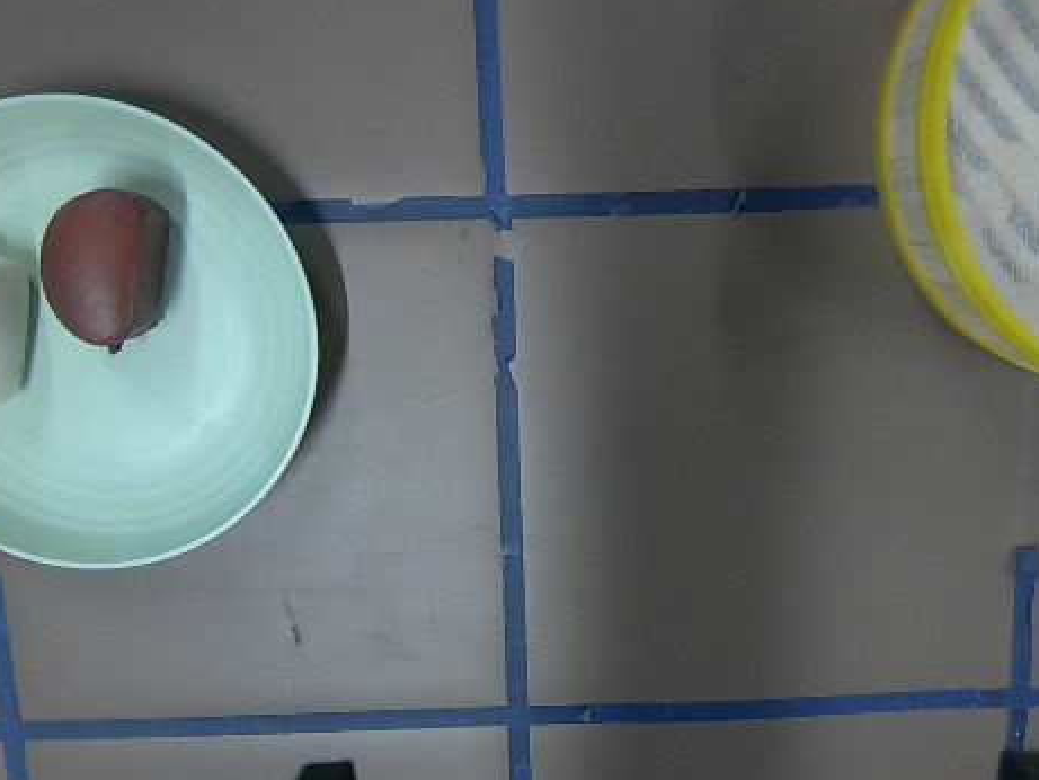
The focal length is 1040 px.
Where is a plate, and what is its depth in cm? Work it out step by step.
Position in the image: (129, 454)
Edge pixels: (90, 98), (90, 566)
Apparent size = 566 - 98 = 468 px
Physical size: about 20.0 cm
Depth = focal length * physical size / apparent size = 1040 * 20.0 / 468 = 44.4 cm
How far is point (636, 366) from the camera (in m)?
0.472
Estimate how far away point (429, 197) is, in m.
0.456
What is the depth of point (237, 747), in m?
0.504
